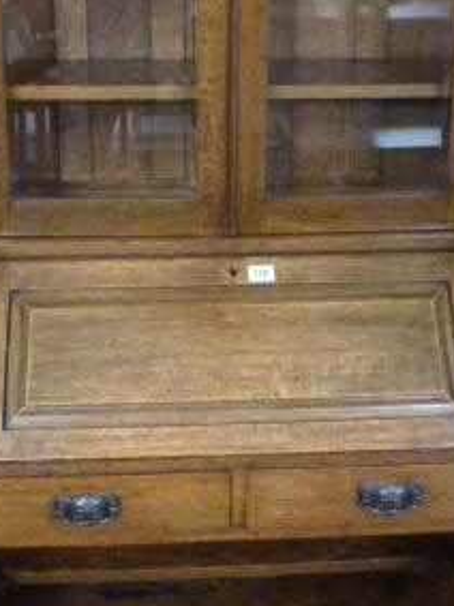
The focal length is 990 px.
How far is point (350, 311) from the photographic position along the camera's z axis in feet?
4.94

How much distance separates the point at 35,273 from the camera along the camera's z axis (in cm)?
149

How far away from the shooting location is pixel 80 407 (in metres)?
1.44

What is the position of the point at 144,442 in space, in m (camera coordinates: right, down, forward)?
(-0.11, 0.19, 1.43)

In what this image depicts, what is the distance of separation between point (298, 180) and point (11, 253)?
0.45m

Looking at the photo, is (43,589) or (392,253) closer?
(392,253)

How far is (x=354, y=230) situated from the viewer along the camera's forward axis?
1.52 m

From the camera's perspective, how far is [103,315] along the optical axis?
1487 mm

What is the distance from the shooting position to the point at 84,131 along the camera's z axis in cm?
153

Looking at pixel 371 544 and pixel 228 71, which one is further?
pixel 371 544

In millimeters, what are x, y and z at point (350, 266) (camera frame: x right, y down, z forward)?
(187, -56, 1515)

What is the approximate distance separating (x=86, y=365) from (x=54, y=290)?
122mm

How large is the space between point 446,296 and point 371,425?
0.23 metres

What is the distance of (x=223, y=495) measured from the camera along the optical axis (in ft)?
4.82

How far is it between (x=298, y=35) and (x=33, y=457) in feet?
2.41

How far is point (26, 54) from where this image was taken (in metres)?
1.46

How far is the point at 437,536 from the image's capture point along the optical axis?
1.92 metres

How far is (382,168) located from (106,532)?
2.23 feet

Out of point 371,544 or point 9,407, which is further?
point 371,544

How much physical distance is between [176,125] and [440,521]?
0.70 m

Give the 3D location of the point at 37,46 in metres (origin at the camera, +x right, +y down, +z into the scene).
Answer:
(-0.29, -0.39, 1.47)
